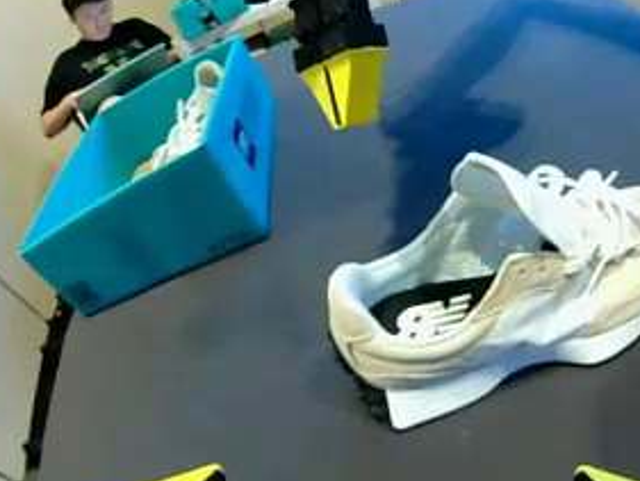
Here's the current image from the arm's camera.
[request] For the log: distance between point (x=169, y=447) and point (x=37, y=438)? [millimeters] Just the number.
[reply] 1754
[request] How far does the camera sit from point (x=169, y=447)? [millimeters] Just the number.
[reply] 407
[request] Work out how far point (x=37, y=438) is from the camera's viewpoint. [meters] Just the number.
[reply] 1.657
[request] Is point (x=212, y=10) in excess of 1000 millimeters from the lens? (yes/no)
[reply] Yes.
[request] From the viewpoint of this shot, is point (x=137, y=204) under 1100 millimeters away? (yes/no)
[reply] Yes.
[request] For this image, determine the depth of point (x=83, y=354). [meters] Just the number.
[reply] 0.567
